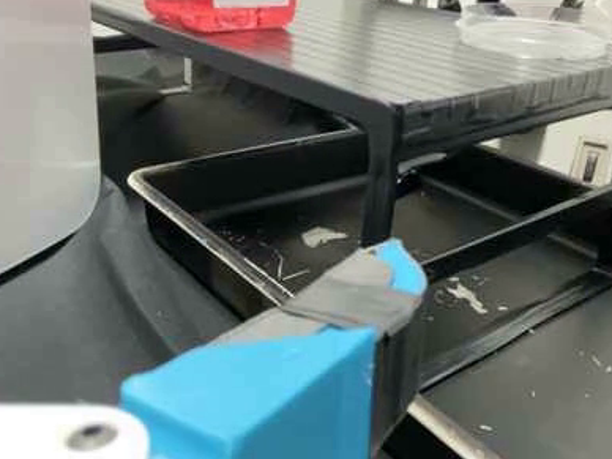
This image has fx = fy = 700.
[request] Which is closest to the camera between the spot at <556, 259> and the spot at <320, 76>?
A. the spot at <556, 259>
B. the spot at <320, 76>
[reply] B
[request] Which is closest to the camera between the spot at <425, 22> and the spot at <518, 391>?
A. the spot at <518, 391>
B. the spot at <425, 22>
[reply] A
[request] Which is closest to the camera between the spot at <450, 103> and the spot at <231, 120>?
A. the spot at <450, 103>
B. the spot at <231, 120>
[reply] A
